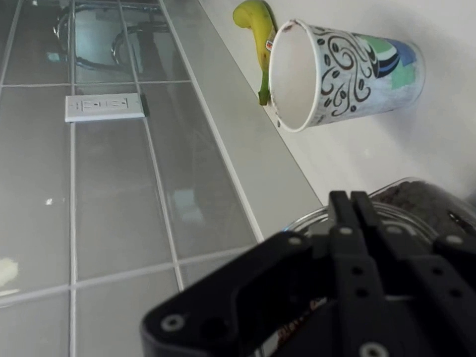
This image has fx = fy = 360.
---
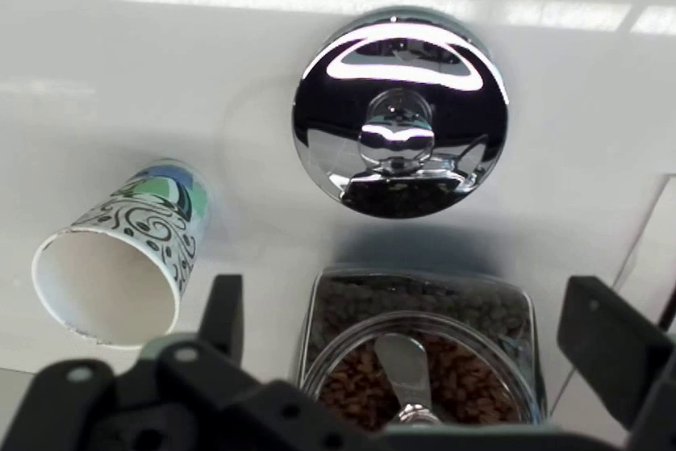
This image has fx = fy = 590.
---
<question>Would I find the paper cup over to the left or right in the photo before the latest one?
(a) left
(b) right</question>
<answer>(b) right</answer>
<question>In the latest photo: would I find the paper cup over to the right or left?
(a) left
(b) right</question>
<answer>(a) left</answer>
